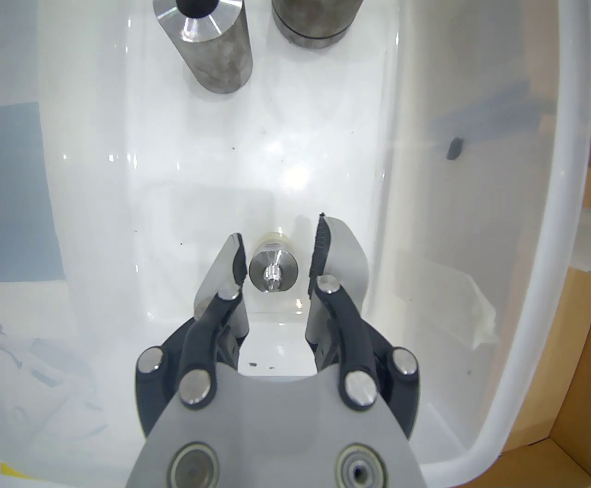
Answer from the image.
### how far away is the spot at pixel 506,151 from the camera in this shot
7.4 cm

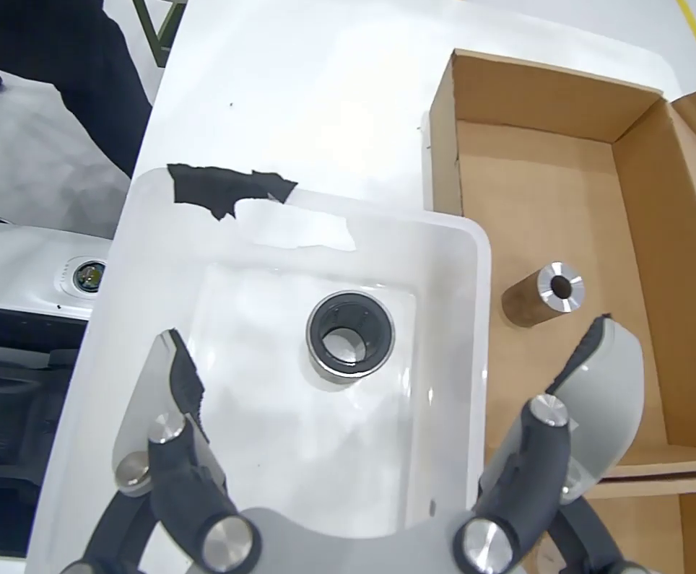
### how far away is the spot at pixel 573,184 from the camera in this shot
32.3 cm

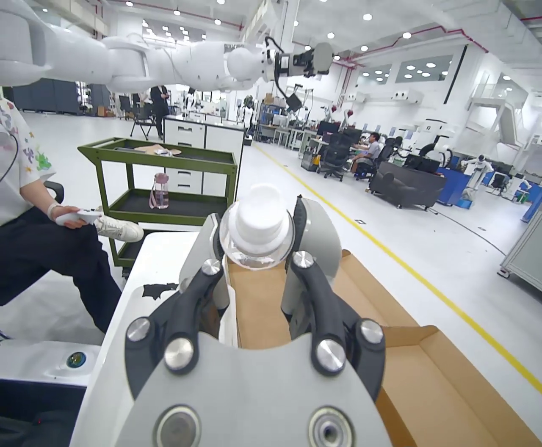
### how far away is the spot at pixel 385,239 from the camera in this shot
205.7 cm

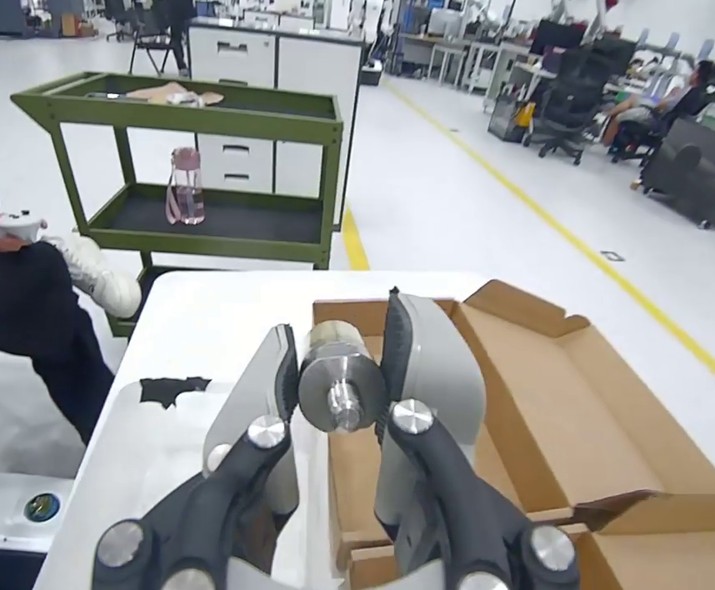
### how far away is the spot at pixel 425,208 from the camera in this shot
238.3 cm

